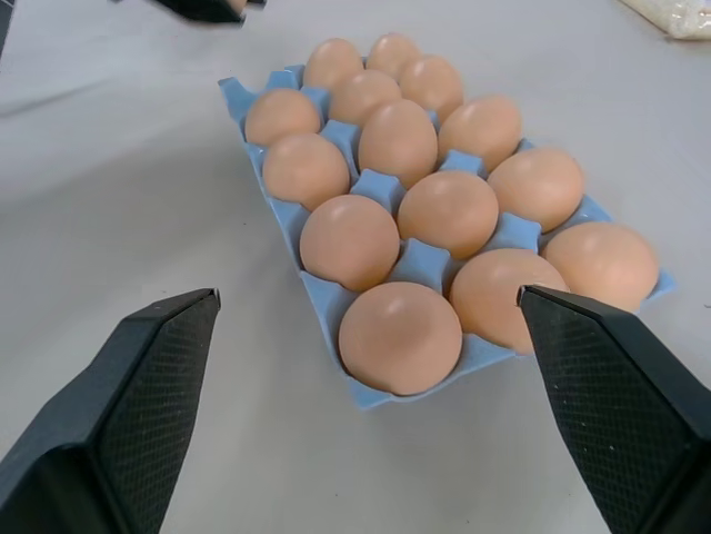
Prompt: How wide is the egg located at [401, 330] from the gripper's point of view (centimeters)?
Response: 4.3 cm

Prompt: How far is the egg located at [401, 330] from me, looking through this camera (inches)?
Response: 5.9 in

